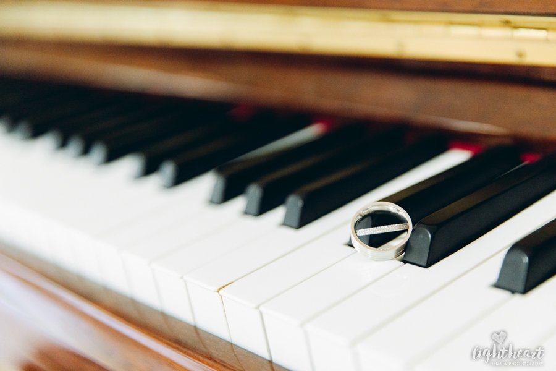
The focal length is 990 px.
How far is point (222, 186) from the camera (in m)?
0.393
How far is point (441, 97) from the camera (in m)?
0.396
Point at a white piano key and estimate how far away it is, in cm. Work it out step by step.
Pixel: (282, 246)
Edge pixels: (191, 303), (467, 152)
Span in the image = sqrt((467 - 191)^2 + (303 - 152)^2) = 315 px
Physical span ≈ 10.8 cm
Depth = focal length * physical span / span in the image = 990 * 10.8 / 315 = 33.9 cm
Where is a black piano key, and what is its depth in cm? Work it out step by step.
Pixel: (448, 187)
Edge pixels: (348, 243), (517, 150)
Span in the image = sqrt((517 - 348)^2 + (243 - 150)^2) = 193 px
Physical span ≈ 6.7 cm
Depth = focal length * physical span / span in the image = 990 * 6.7 / 193 = 34.4 cm
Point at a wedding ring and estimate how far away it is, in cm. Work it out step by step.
Pixel: (380, 230)
Edge pixels: (351, 243), (411, 218)
Span in the image = sqrt((411 - 351)^2 + (243 - 218)^2) = 65 px
Physical span ≈ 2.1 cm
Depth = focal length * physical span / span in the image = 990 * 2.1 / 65 = 32.0 cm
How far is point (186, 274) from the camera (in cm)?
33.5
